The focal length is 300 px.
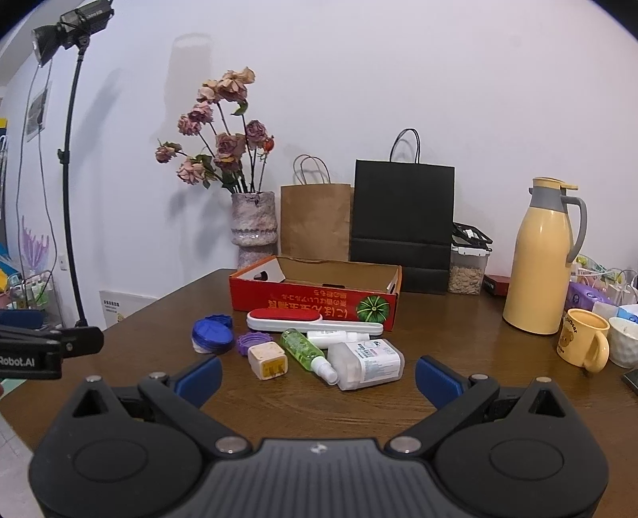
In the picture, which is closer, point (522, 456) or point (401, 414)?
point (522, 456)

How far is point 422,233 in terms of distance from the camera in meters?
0.698

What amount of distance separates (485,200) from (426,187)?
0.755ft

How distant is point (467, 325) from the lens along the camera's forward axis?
0.543m

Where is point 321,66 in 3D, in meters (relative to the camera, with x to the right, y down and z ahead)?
(0.001, -0.670, 0.713)

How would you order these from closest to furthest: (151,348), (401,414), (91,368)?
1. (401,414)
2. (91,368)
3. (151,348)

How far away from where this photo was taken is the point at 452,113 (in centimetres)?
68.2

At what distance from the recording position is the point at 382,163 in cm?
68.3

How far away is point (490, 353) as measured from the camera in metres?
0.431

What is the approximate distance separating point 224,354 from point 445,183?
0.618 metres

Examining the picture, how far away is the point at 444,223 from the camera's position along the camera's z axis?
0.676 metres

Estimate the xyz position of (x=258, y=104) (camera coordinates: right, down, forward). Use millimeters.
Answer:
(-193, -576, 787)

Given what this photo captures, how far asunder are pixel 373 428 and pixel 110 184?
4.362 ft

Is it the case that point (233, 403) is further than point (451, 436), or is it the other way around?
point (233, 403)

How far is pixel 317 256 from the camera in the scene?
31.91 inches

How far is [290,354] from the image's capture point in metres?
0.438

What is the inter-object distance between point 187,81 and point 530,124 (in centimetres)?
115.9

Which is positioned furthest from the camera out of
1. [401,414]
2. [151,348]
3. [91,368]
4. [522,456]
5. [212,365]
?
[151,348]

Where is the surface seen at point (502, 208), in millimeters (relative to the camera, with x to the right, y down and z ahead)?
(533, -233, 732)

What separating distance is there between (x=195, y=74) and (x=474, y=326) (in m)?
1.156

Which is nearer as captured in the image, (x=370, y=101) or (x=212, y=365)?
(x=212, y=365)

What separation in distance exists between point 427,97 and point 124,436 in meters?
0.927

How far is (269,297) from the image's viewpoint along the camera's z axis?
564mm
